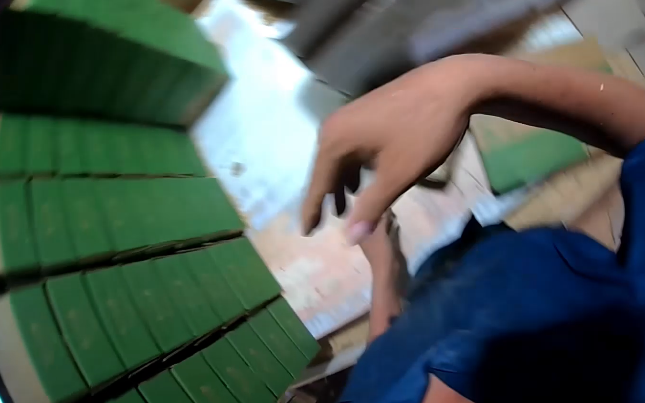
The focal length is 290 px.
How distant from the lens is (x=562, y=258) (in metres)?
0.167

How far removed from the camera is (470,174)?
0.609 metres

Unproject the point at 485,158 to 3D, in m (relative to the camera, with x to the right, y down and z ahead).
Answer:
(0.351, -0.093, 0.562)

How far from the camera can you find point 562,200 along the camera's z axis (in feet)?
1.820

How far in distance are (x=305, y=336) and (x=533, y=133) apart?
0.798 metres

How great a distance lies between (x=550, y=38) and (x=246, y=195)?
0.946m

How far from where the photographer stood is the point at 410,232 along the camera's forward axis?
0.674 meters

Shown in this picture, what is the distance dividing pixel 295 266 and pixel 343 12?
645mm

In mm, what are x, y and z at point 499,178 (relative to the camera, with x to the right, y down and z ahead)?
(386, -50, 557)

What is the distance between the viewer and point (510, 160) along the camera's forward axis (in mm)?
545

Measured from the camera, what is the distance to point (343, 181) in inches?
7.76

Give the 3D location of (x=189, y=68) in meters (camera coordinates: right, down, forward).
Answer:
(-0.420, -0.387, 0.758)

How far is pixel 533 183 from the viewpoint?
1.848 feet

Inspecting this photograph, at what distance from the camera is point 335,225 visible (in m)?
0.745

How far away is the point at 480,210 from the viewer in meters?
0.604

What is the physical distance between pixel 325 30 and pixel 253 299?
0.616m

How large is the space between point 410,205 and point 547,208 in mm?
361
